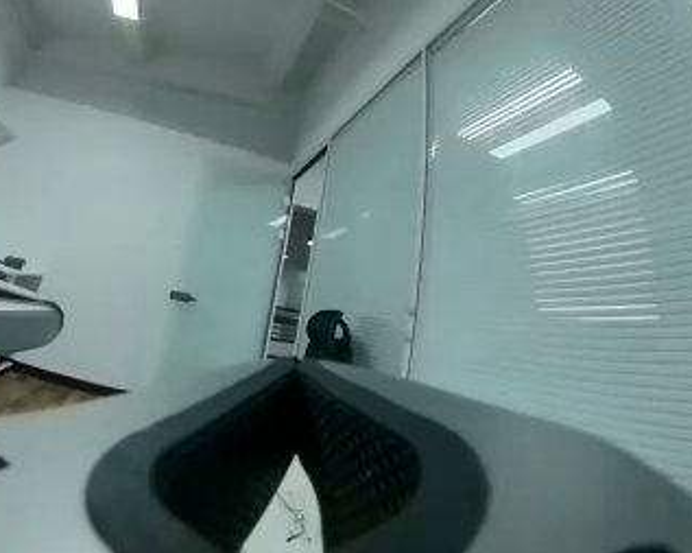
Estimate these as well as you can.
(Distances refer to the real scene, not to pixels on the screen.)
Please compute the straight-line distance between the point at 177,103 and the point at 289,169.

~1.32 metres

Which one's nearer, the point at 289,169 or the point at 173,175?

The point at 173,175

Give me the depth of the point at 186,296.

~2.68 metres

